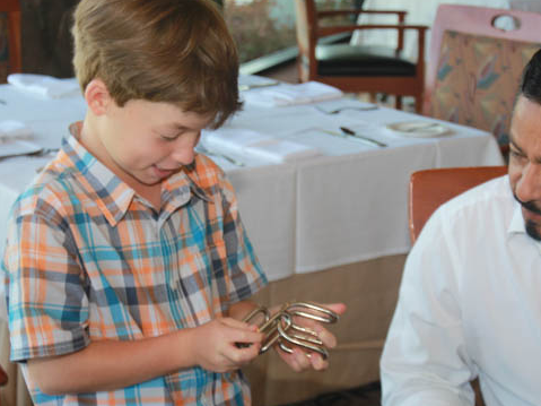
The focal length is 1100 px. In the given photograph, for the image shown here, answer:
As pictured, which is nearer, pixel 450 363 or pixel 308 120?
pixel 450 363

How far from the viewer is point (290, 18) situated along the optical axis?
750 centimetres

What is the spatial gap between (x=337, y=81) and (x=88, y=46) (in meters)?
3.50

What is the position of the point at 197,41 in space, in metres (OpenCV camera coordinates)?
(-0.09, -0.20, 1.36)

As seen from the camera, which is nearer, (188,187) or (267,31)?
(188,187)

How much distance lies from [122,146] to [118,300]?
199mm

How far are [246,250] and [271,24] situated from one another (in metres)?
5.83

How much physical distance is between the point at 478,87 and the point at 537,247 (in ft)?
6.19

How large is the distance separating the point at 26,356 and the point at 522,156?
0.71m

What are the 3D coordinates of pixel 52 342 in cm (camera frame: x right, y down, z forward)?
(-26, 17, 134)

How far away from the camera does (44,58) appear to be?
4510 mm

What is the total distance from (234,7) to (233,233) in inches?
210

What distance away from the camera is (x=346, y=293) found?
8.80 ft

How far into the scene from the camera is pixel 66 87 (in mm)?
3071

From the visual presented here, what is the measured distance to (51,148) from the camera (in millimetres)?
2515

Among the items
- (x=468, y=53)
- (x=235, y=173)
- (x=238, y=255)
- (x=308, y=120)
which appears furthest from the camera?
(x=468, y=53)

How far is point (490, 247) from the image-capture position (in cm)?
160

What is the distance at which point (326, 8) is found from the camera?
823 centimetres

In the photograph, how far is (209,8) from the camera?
140 centimetres

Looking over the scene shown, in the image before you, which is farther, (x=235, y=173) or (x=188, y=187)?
(x=235, y=173)

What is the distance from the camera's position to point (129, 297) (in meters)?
1.44

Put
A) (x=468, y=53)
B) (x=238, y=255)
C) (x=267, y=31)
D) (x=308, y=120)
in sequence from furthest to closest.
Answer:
(x=267, y=31)
(x=468, y=53)
(x=308, y=120)
(x=238, y=255)

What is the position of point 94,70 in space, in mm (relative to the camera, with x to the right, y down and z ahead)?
(-220, -166, 1386)
